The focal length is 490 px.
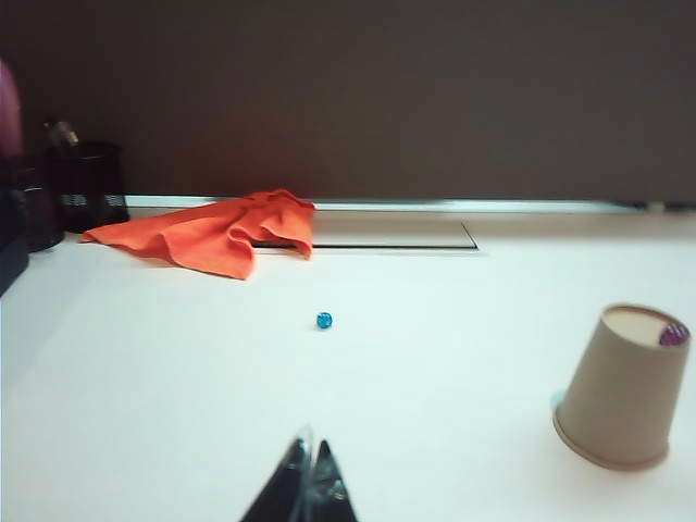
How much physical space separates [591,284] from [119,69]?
2.045 feet

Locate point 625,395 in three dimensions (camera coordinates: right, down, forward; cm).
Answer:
(16.8, 8.3, 31.0)

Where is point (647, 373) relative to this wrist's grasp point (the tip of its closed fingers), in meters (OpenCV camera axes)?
(0.185, 0.029, 0.206)

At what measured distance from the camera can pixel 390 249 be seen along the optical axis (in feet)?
2.054

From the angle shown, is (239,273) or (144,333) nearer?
(144,333)

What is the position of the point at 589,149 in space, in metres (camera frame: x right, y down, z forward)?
(0.332, -0.161, 0.709)

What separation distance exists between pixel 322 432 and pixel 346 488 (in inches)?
1.94

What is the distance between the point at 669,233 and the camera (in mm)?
703

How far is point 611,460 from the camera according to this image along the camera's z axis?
327 mm

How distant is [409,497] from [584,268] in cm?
40.4

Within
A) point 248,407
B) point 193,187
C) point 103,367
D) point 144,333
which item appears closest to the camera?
point 248,407

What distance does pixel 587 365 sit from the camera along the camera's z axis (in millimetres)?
332

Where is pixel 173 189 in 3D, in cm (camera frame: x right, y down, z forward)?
(-25.9, -10.3, 69.9)

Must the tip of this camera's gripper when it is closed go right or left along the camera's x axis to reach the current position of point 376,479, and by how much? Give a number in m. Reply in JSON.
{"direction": "right", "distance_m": 0.022}

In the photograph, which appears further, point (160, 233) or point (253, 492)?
point (160, 233)

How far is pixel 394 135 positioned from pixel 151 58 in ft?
1.056

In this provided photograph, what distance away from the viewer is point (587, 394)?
0.331 m

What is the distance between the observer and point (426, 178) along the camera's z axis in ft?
2.346

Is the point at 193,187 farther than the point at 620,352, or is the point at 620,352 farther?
the point at 193,187

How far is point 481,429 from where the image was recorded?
0.357 metres

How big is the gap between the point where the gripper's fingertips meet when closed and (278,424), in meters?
0.274

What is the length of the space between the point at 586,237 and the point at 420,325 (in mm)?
343

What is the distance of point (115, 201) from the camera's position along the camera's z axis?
658 millimetres

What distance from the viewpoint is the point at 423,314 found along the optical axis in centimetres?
49.0

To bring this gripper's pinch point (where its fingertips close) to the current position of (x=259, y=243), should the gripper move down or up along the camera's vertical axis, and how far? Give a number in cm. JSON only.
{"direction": "up", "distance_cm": 6.2}

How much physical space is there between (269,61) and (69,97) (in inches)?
10.22

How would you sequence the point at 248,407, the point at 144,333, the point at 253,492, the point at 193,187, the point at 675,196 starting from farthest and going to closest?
the point at 675,196
the point at 193,187
the point at 144,333
the point at 248,407
the point at 253,492
